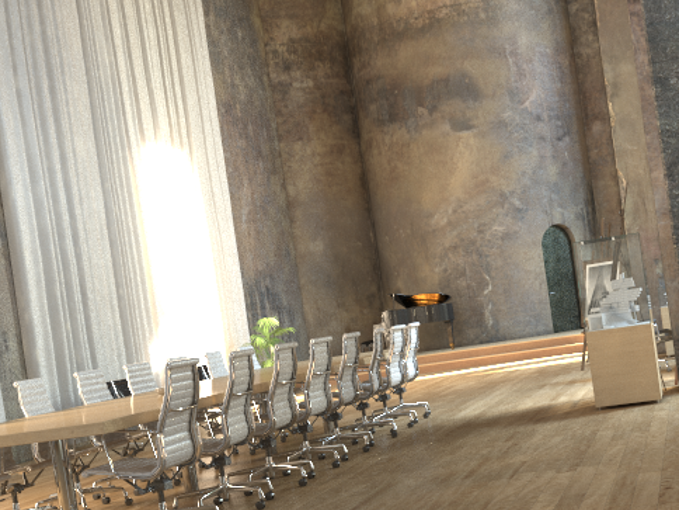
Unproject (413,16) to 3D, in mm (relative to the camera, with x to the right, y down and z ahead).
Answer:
(1571, -4977, 26316)

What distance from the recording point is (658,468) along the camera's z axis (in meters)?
6.99

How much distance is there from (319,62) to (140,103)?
27.8 ft

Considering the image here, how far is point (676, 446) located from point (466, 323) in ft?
59.1

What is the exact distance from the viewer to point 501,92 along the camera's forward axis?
2592 cm

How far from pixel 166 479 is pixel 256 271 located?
17.4 m

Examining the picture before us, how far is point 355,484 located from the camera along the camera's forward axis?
27.5 ft

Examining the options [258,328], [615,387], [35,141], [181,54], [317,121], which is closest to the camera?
[615,387]

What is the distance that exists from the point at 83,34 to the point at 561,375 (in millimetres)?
8480

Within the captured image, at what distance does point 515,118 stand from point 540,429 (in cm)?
1648

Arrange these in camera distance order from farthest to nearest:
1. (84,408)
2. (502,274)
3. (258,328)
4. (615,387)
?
(502,274), (258,328), (615,387), (84,408)

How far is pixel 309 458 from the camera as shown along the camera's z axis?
385 inches

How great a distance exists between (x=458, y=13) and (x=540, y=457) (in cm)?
1885

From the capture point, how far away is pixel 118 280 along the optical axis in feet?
60.0

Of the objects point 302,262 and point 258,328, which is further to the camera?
point 302,262

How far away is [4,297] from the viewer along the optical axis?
15584mm

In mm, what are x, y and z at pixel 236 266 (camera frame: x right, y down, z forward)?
(-1880, 225, 22969)

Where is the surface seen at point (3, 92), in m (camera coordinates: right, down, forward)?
(-4.19, -2.01, 16.07)

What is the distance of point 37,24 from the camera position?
17.2 metres

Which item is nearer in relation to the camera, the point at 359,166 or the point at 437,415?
the point at 437,415

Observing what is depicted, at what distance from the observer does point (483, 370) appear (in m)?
21.4

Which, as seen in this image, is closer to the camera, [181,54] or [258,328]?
[181,54]

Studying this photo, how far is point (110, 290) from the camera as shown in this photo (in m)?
18.0
